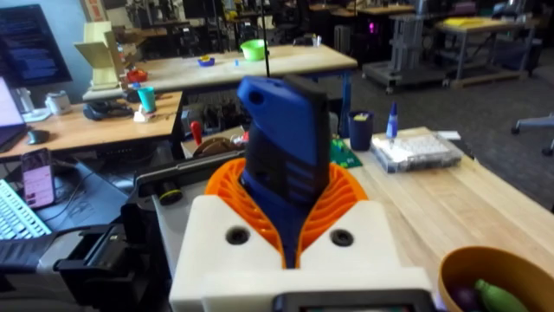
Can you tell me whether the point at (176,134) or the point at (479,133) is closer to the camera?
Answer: the point at (176,134)
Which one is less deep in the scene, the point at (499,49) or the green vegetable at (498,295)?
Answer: the green vegetable at (498,295)
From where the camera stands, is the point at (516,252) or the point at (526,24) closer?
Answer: the point at (516,252)
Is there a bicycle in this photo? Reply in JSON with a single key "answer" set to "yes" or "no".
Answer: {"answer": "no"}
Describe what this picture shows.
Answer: A gripper with orange fingers holds a blue and black object above a wooden table in a cluttered workshop or lab, with more tables and equipment behind it.
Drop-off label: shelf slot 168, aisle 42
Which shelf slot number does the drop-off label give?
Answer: The drop-off label gives shelf slot 168.
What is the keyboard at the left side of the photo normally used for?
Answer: Typing on a computer
